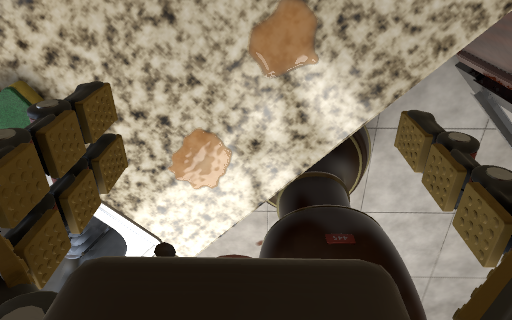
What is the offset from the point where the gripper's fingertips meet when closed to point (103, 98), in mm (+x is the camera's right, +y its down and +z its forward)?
(-66, -10, -18)

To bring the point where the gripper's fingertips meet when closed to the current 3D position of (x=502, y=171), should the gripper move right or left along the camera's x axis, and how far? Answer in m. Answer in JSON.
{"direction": "right", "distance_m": 0.079}

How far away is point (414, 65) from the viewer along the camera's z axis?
445 mm

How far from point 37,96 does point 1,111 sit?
0.046 m

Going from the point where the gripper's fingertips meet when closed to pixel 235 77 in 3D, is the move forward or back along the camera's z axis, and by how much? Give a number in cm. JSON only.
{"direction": "forward", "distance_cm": 29.0}

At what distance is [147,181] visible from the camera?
0.546m

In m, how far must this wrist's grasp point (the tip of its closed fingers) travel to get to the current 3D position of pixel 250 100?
0.312

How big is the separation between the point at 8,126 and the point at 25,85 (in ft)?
0.195

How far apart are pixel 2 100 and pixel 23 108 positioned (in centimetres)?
2.6

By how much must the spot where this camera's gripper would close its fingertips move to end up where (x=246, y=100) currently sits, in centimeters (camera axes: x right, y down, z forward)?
(-1.4, -6.5, 30.6)

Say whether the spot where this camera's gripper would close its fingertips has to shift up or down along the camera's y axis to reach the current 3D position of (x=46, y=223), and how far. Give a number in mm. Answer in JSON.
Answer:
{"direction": "down", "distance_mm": 37}

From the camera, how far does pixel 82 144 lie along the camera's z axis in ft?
0.446

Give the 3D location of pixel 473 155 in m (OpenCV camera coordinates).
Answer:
(0.082, -0.002, 0.132)

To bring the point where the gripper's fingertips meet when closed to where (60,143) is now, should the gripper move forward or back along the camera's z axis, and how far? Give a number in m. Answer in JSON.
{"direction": "back", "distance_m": 0.046}

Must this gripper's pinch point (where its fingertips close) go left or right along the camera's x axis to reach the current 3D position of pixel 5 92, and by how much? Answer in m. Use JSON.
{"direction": "left", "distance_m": 0.317}

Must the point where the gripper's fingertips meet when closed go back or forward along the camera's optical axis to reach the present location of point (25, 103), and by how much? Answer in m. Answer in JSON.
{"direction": "forward", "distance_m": 0.281}

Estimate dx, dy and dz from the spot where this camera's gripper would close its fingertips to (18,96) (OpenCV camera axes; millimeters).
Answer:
(-303, -65, 276)

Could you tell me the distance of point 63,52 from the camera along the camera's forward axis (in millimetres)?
446

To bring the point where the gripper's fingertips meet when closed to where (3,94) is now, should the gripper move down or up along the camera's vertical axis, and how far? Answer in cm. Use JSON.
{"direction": "up", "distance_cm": 6.7}

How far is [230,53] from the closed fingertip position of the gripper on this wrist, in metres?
0.300
